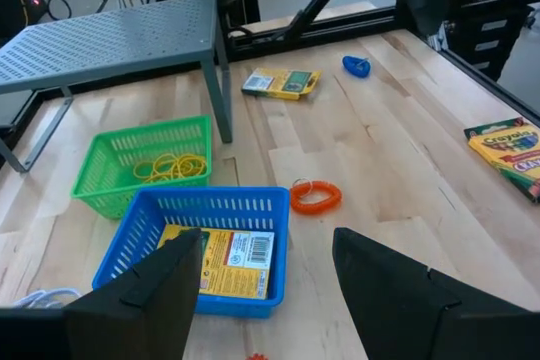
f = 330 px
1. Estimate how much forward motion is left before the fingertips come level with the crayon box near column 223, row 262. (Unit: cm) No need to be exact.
In the pointing direction, the distance still to close between the jaws and the crayon box near column 223, row 262 is 16 cm.
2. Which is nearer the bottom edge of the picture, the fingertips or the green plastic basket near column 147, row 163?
The fingertips are closer to the bottom edge than the green plastic basket near column 147, row 163.
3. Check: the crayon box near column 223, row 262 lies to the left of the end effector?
yes
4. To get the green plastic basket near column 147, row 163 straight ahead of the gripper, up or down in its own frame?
For pointing at the green plastic basket near column 147, row 163, the required vertical shift in the gripper's frame is down.
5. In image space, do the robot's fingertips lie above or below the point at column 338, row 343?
The robot's fingertips appear above the point at column 338, row 343 in the camera image.
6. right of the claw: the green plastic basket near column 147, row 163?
no
